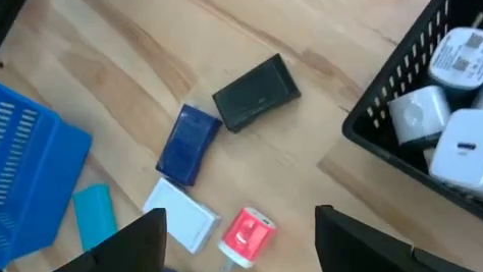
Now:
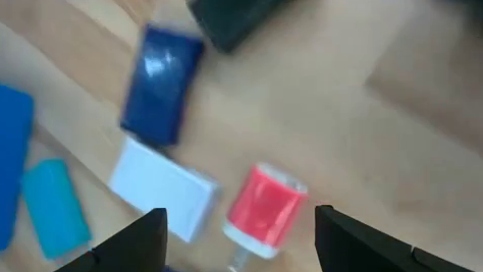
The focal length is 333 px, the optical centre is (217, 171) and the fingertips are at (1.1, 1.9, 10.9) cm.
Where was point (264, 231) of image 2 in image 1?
[245, 250]
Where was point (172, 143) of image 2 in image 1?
[191, 185]
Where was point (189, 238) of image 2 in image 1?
[193, 251]
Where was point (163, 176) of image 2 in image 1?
[182, 207]
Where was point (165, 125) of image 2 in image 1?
[188, 172]
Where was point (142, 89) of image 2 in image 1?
[174, 145]
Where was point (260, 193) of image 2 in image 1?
[245, 224]
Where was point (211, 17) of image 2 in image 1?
[225, 107]
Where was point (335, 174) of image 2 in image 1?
[294, 219]
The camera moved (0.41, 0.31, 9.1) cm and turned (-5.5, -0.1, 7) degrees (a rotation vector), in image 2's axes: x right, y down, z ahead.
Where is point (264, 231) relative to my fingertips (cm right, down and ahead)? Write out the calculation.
Match in image 1: (245, 250)
Lens distortion: small
With the camera's turn undone = (245, 250) rotated by (5.5, 0.1, -7) degrees = (252, 213)
Shift in y = 213 - 231 = -18 px
Pixels from centre = 213 - 171 = 42 px
Depth = (focal length × move down - pixels from centre × move ahead) / shift = (333 × 0.31 - 42 × 9.1) / (-18) = (103.23 - 382.2) / (-18) = -278.97 / (-18) = 15.5 cm
Right of the camera = (x - centre x) × depth / focal length = (264 - 217) × 15.5 / 333 = 2.2 cm
Down from the camera = (y - centre y) × depth / focal length = (231 - 171) × 15.5 / 333 = 2.8 cm
From the fingertips = (right, down, depth) - fingertips = (2.2, 2.8, 15.5) - (1.1, 1.9, 10.9) = (1.1, 0.9, 4.6) cm
Between the fingers? no
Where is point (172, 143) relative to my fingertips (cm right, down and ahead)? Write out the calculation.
Match in image 1: (191, 185)
Lens distortion: small
With the camera's turn undone = (191, 185) rotated by (5.5, 0.1, -7) degrees = (192, 156)
Shift in x = 192 - 172 = 20 px
Pixels from centre = 192 - 217 = -25 px
Depth = (focal length × move right - pixels from centre × move ahead) / shift = (333 × 0.41 - (-25) × 9.1) / 20 = (136.53 - (-227.5)) / 20 = 364.03 / 20 = 18.2 cm
Right of the camera = (x - centre x) × depth / focal length = (172 - 217) × 18.2 / 333 = -2.5 cm
Down from the camera = (y - centre y) × depth / focal length = (143 - 171) × 18.2 / 333 = -1.5 cm
From the fingertips = (right, down, depth) - fingertips = (-2.5, -1.5, 18.2) - (1.1, 1.9, 10.9) = (-3.6, -3.4, 7.3) cm
Between the fingers? no
